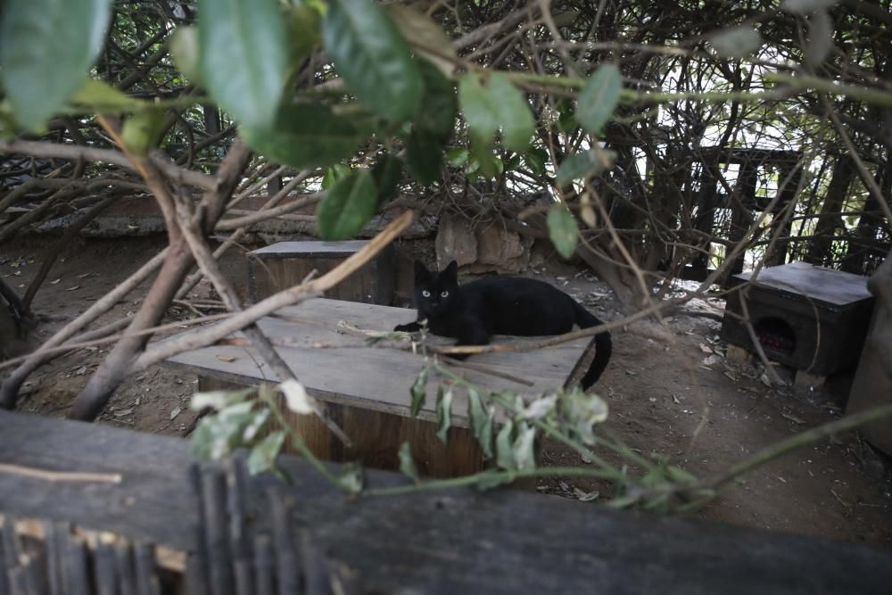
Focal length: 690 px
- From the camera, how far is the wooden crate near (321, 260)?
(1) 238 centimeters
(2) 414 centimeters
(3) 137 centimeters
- 1
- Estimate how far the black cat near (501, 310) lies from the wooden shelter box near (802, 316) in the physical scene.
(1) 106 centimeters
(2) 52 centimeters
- 1
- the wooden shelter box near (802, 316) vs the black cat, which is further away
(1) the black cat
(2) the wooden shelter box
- 2
